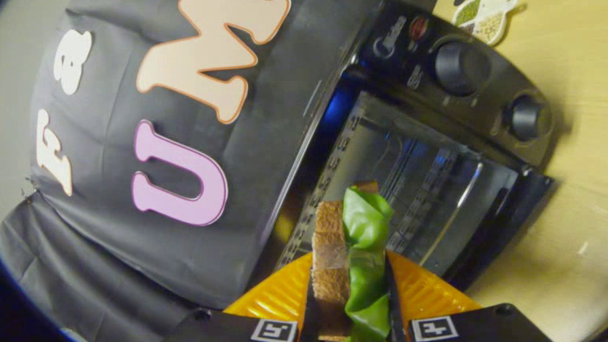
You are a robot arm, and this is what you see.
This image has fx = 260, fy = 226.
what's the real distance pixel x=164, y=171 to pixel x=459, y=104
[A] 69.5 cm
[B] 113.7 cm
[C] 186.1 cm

[A] 69.5 cm

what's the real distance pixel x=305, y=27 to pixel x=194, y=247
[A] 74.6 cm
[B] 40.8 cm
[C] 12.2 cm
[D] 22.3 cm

[A] 74.6 cm

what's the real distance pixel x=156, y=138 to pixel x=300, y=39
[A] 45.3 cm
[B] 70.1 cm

[A] 45.3 cm

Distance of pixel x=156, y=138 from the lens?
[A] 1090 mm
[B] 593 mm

[B] 593 mm

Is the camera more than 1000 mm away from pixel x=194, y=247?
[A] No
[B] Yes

[A] No

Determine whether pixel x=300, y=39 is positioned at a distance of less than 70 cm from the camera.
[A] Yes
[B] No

[A] Yes

